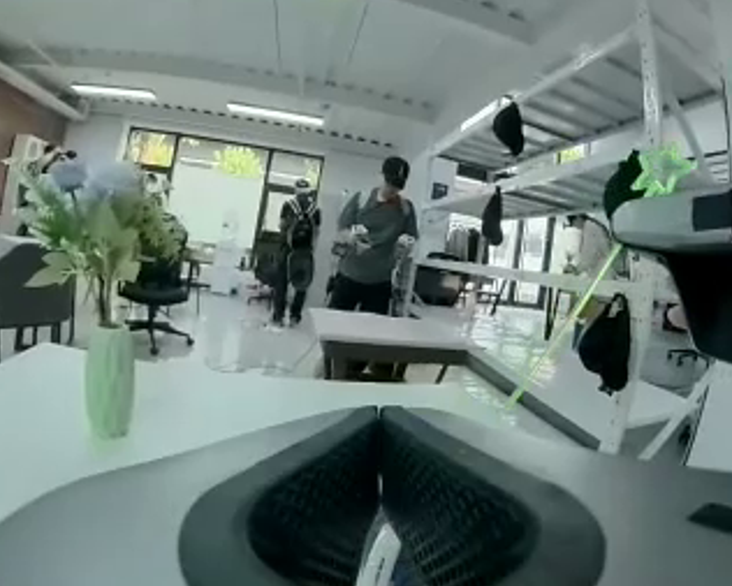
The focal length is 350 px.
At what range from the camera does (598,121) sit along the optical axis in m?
1.902

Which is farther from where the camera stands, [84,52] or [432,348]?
[84,52]

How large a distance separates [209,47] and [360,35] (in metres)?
2.274

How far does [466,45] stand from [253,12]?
2527mm

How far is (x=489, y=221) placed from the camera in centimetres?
195.2

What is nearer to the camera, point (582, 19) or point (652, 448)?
point (652, 448)

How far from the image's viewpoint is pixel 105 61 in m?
4.035

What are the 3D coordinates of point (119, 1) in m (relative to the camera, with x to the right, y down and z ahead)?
(-3.001, -3.306, 2.785)

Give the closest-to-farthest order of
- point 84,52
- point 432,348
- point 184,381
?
1. point 184,381
2. point 432,348
3. point 84,52

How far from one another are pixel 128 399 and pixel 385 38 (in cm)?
439.6

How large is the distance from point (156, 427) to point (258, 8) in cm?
430.2

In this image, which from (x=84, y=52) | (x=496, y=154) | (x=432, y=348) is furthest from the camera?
(x=84, y=52)

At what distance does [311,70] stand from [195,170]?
2.743 m

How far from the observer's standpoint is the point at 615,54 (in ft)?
3.819

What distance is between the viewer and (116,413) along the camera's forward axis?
1.442 ft

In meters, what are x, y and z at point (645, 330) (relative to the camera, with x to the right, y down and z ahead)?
(0.946, 0.156, 1.008)

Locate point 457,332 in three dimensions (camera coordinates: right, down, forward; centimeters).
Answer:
(60.7, 27.1, 230.3)

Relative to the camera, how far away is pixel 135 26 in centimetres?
337.0

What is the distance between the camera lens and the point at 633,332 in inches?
40.87

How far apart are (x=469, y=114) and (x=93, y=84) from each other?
6377 millimetres

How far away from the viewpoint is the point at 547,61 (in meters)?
2.893

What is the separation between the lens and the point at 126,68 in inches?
163.57

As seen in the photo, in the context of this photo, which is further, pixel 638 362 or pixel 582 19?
pixel 582 19
